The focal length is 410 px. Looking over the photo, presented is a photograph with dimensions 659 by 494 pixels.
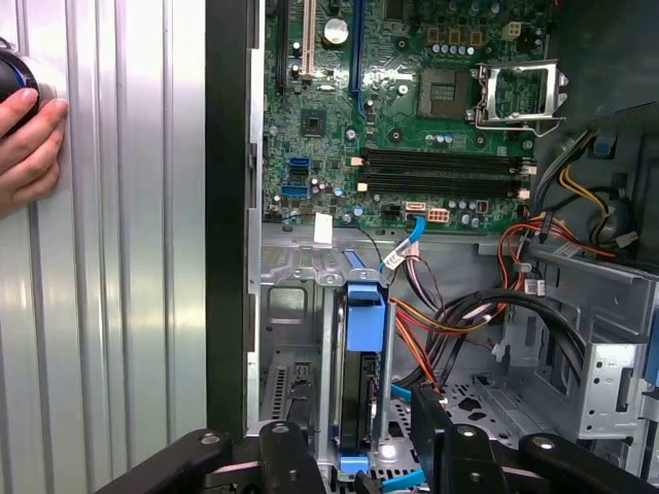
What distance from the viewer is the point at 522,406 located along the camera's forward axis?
0.363 m

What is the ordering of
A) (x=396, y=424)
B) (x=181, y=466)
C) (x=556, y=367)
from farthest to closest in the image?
(x=556, y=367) → (x=396, y=424) → (x=181, y=466)

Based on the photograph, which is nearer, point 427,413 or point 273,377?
point 427,413

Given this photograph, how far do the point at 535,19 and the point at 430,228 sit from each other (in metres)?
0.199

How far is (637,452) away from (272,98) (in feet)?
1.193

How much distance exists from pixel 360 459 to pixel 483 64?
323 mm

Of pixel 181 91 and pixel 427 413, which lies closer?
pixel 427 413

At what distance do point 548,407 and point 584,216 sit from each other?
0.595ft

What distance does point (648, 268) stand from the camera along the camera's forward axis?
338 mm

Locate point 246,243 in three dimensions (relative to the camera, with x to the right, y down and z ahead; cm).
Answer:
(-4.2, -0.4, 20.7)

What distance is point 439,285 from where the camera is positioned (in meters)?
0.390

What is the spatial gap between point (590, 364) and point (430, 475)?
0.179 metres

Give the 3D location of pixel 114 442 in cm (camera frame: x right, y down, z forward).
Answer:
(-21.5, 19.0, 40.4)

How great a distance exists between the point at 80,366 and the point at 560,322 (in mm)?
424

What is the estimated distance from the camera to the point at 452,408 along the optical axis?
0.359 metres

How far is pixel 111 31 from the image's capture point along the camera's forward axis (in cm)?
34.7

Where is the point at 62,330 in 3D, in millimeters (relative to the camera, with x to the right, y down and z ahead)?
(-255, 75, 384)

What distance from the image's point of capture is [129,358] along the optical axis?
0.393 m

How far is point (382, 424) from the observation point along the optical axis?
0.249 m

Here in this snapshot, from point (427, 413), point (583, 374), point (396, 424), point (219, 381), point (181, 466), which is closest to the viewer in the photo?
point (181, 466)

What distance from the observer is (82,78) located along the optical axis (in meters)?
0.352

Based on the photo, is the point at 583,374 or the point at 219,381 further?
the point at 583,374

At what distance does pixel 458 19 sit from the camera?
34.2 centimetres
